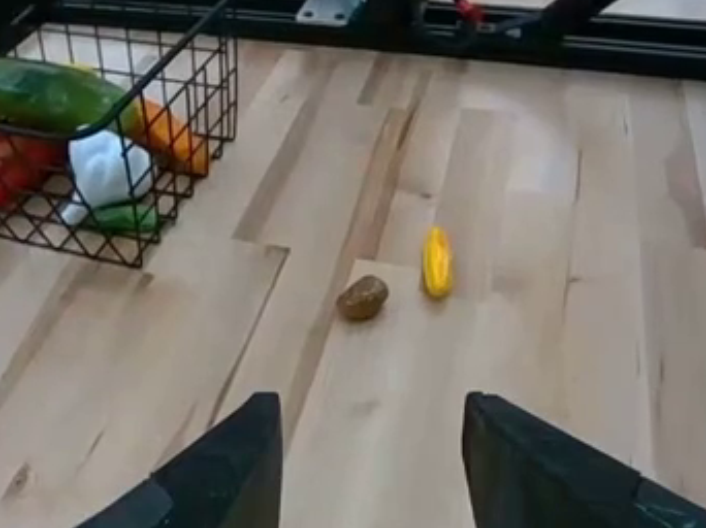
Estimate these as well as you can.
Determine if the yellow pepper is positioned left of the end effector. Answer yes or no.
no
From the tips of the fingers, how far forward along the approach axis is the yellow pepper? Roughly is fine. Spell it out.
thirty centimetres
